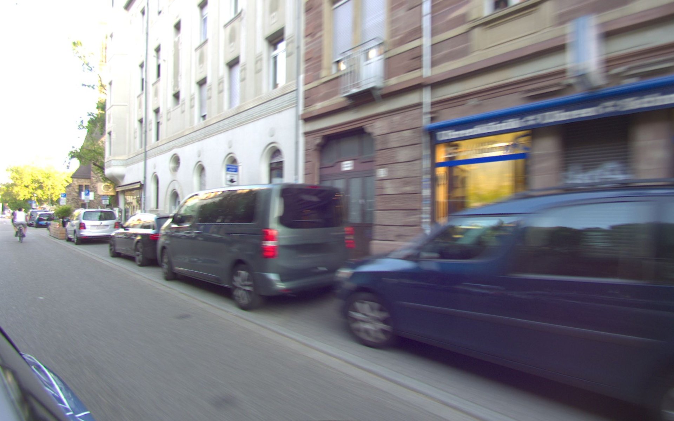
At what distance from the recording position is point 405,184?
779 centimetres

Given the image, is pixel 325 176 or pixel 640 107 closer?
pixel 640 107

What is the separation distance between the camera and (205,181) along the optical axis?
16251 mm

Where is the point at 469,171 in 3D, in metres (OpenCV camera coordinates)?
(2.98, -0.80, 7.57)

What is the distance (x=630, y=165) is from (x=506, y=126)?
6.18 feet

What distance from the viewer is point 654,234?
221cm

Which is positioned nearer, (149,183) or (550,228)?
(550,228)

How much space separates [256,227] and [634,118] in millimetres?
5927

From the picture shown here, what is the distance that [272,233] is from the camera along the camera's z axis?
482 centimetres

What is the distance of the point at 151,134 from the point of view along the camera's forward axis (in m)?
21.2

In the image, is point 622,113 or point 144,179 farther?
point 144,179

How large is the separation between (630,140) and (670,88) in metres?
0.81

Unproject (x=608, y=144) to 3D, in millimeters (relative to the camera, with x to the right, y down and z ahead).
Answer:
(4367, -1002, 5528)

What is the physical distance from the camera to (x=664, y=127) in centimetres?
493

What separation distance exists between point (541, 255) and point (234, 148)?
12.5m

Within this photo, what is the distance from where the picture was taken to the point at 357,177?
922 centimetres

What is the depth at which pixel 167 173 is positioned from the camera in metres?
19.0

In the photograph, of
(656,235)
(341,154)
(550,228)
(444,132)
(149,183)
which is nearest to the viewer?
(656,235)

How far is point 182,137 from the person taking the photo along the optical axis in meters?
17.4

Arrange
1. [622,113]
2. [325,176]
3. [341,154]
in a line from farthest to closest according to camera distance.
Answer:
1. [341,154]
2. [325,176]
3. [622,113]

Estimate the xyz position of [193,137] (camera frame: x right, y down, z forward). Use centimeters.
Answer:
(-650, -331, 1650)

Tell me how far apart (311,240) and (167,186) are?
53.1 ft

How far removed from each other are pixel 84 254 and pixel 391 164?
1138cm
